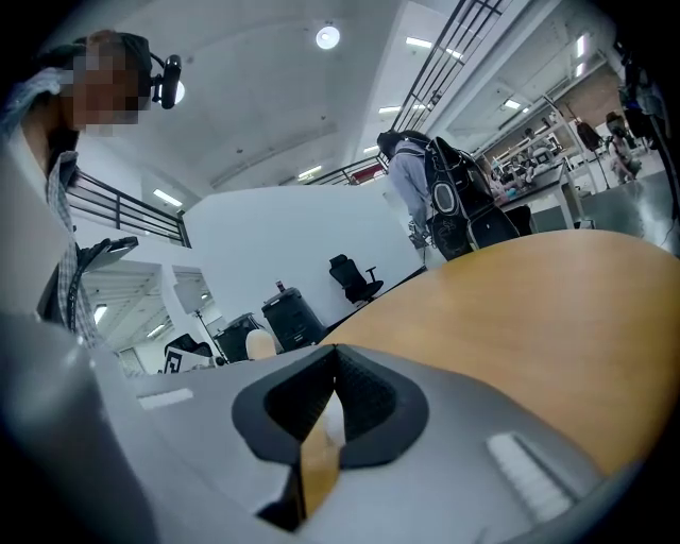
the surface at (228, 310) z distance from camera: 222.6 centimetres.
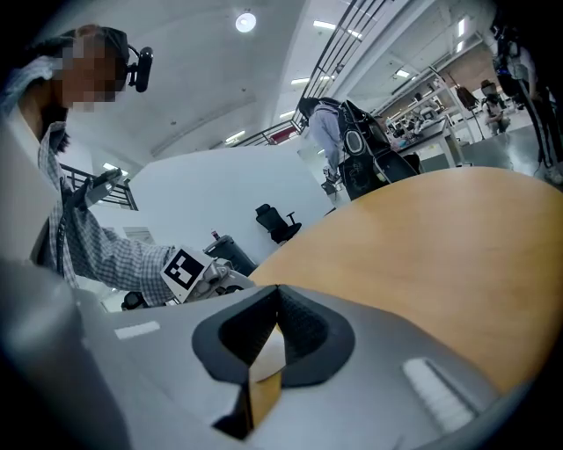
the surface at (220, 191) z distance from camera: 237.0 centimetres.
